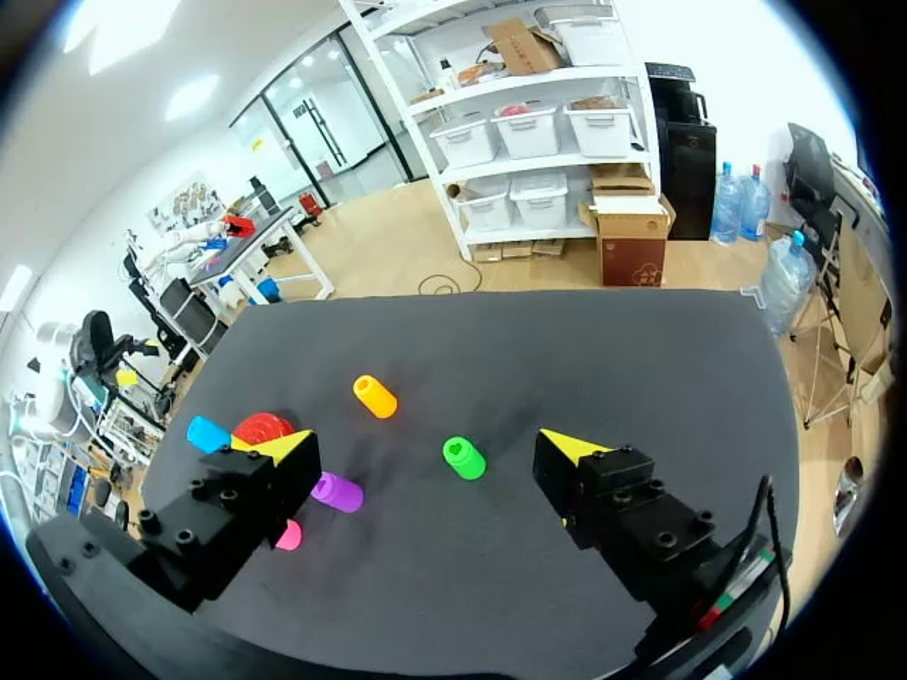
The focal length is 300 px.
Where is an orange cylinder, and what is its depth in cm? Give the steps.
Pixel: (370, 390)
Edge pixels: (357, 378), (391, 413)
Apparent size = sqrt((391 - 357)^2 + (413 - 378)^2) = 49 px
Actual size: about 5.7 cm
Depth = focal length * actual size / apparent size = 300 * 5.7 / 49 = 34.9 cm
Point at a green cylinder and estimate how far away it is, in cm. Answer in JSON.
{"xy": [461, 454], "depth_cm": 23.1}
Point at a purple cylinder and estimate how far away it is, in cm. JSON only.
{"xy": [335, 492], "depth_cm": 24.8}
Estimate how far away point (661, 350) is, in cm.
26.0
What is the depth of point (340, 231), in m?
3.226
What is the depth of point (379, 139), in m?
3.655
